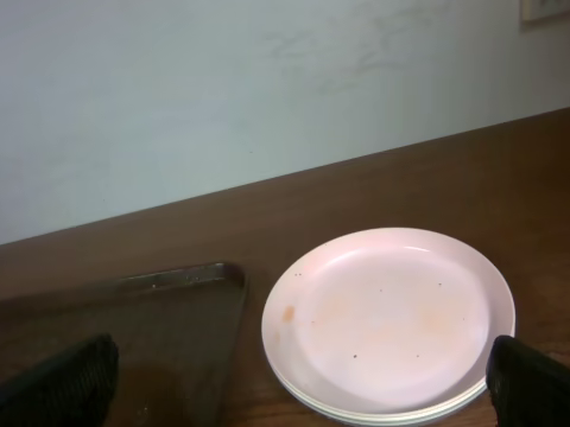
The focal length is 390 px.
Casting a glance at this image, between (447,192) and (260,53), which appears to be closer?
(447,192)

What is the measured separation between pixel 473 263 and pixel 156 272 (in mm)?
351

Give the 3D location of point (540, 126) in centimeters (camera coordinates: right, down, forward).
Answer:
(36.9, -12.6, 53.7)

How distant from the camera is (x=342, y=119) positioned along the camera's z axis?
1.922 feet

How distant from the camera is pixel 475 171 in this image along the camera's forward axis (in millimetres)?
478

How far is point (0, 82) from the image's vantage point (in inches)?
22.33

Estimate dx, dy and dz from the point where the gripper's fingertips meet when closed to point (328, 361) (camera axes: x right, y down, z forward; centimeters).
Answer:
(2.9, 7.7, 19.4)

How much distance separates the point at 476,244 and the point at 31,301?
0.517 metres

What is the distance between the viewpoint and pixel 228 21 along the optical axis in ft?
1.725

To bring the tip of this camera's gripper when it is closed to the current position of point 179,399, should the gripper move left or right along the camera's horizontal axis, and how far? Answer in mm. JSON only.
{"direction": "left", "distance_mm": 85}

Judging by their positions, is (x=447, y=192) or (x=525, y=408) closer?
(x=525, y=408)

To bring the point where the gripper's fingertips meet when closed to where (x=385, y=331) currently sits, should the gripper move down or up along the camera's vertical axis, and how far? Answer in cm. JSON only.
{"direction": "down", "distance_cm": 5.8}

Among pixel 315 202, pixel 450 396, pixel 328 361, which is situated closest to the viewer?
pixel 450 396

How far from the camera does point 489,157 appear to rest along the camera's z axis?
502 mm

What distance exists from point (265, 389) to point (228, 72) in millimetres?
434

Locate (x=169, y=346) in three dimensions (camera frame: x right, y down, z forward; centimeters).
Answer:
(-10.5, 12.2, 35.5)

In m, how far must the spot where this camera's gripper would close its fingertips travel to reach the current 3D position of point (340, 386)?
0.197

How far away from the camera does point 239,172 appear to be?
62.9cm

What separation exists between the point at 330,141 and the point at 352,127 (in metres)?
0.039

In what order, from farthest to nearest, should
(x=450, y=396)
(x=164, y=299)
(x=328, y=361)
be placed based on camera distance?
(x=164, y=299) > (x=328, y=361) > (x=450, y=396)

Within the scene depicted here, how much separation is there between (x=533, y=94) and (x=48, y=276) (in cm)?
75.1

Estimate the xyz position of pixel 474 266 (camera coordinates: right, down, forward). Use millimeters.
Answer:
(154, 43, 306)

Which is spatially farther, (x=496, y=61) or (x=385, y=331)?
(x=496, y=61)

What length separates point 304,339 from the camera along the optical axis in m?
0.312

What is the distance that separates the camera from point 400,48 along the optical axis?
0.536 meters

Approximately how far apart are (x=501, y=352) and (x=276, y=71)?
0.529 metres

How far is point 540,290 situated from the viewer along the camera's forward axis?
0.296m
